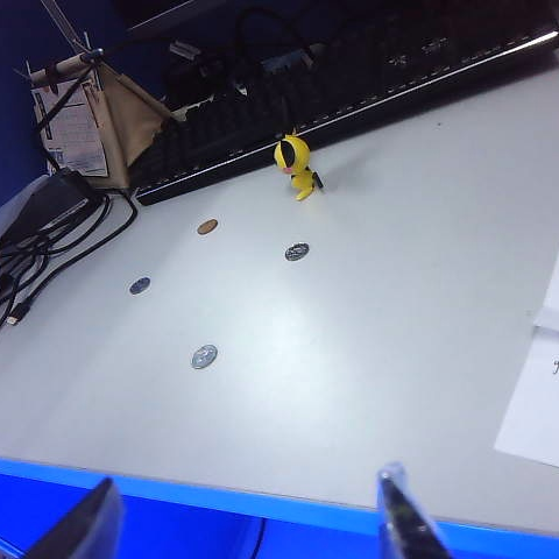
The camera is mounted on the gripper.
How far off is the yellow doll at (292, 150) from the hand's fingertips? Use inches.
~13.8 inches

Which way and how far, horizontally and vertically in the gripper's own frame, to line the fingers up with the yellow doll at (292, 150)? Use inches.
0.1 inches to the left and 2.0 inches down

